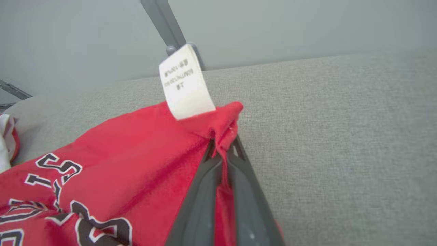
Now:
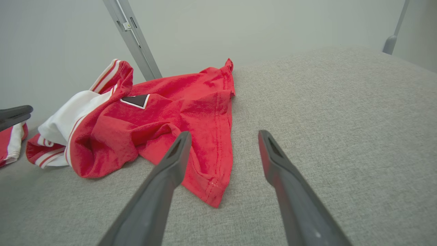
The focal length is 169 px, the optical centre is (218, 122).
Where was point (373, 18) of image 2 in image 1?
out of view
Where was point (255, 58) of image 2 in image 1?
[325, 20]
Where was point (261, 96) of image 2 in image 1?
[356, 213]
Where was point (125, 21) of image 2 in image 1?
out of view
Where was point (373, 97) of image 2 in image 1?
out of view
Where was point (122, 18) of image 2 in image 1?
out of view
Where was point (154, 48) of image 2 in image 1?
out of view
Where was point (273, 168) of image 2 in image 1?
on the gripper
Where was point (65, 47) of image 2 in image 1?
out of view
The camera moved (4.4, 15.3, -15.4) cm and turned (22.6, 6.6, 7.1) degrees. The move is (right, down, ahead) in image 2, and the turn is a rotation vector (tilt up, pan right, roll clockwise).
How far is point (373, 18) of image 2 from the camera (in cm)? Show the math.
Same point in image 1: out of view, so can't triangulate
Depth ≈ 59.2 cm
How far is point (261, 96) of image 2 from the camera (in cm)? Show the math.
Same point in image 1: (356, 213)
Lens distortion: too large to triangulate
Depth ≈ 26.6 cm
